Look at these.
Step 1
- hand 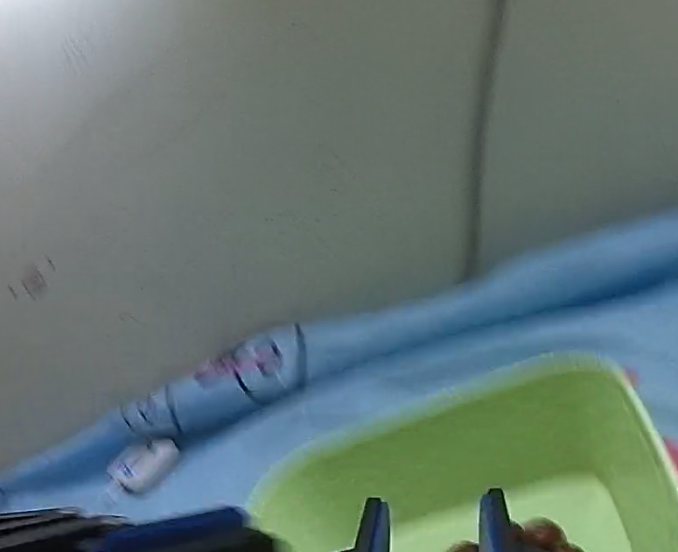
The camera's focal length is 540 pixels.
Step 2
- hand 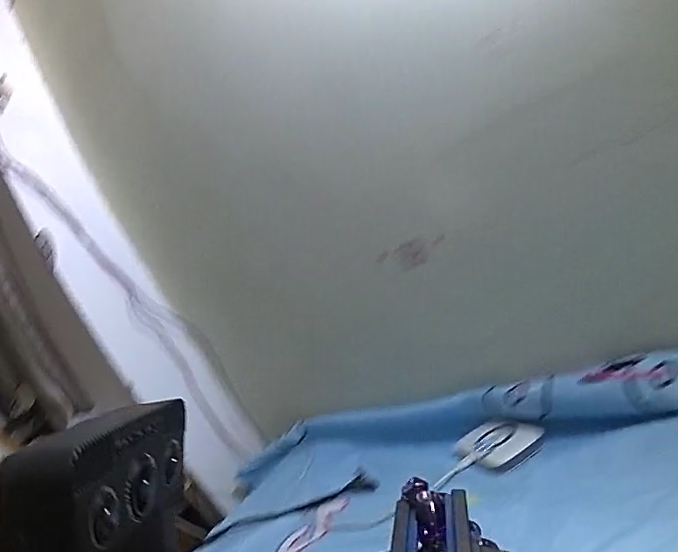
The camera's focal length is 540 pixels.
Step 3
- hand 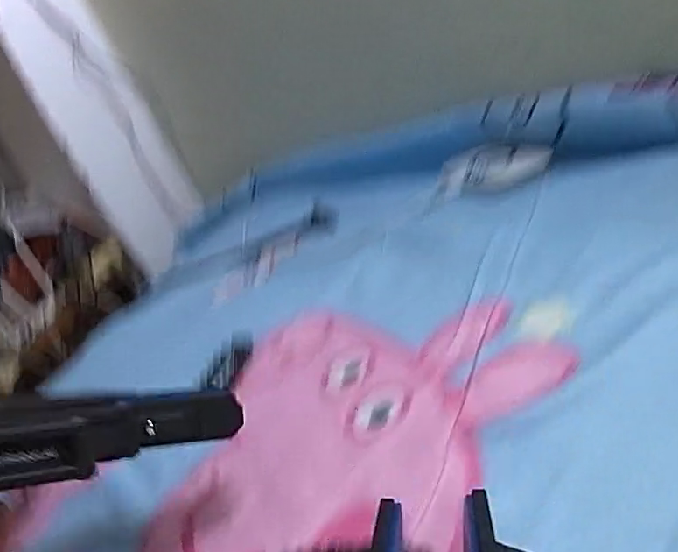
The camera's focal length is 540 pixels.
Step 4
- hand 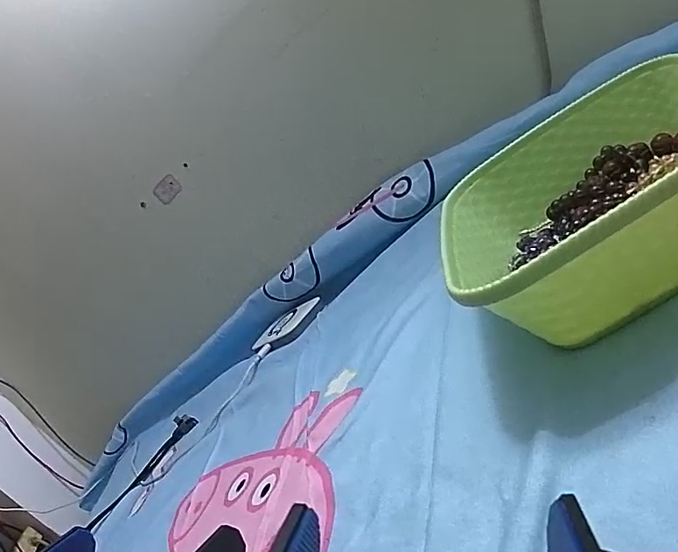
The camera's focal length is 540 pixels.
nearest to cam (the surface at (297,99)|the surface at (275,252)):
the surface at (297,99)
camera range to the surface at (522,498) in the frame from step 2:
40 cm
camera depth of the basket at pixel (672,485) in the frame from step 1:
13 cm
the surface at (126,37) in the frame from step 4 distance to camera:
50 cm
